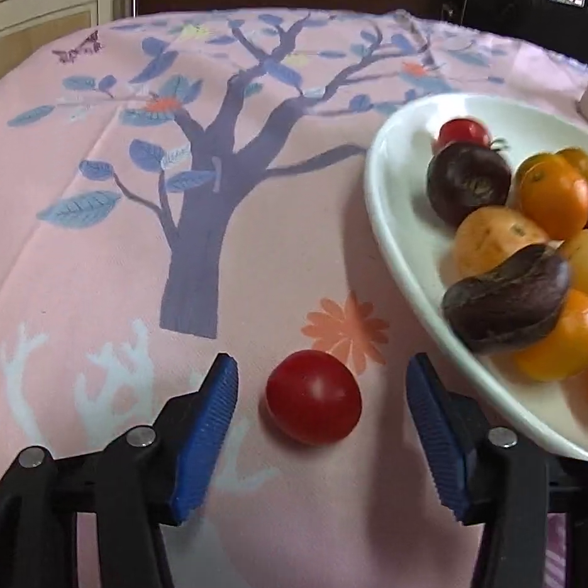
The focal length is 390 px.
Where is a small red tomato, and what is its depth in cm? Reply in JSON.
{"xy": [314, 399], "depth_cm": 10.9}
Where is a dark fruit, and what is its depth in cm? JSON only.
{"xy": [468, 177], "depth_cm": 15.9}
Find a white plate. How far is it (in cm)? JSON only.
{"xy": [559, 416], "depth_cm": 11.9}
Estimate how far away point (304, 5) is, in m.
0.838
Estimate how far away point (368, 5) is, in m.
0.860
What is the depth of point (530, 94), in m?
0.338
